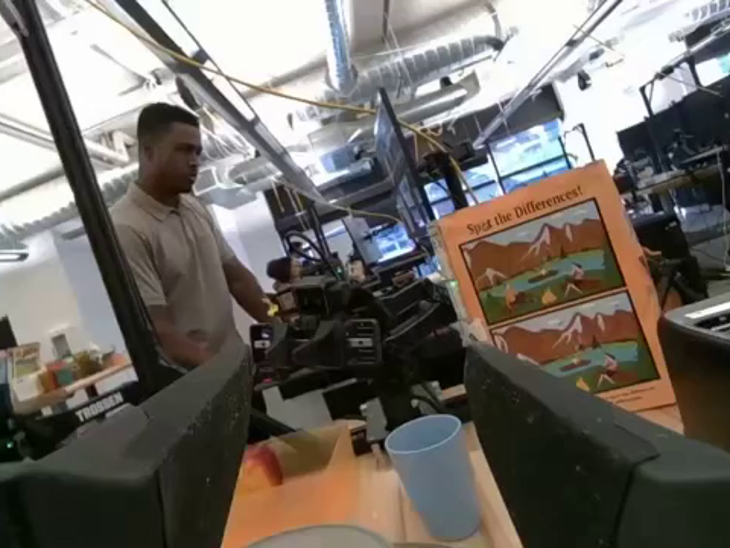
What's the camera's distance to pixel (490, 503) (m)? 0.52 m
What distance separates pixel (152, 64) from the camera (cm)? 342 cm
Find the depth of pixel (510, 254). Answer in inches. 24 in
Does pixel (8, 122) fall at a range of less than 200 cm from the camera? Nope
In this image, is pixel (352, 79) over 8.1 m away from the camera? Nope
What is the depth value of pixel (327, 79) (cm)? 429 cm
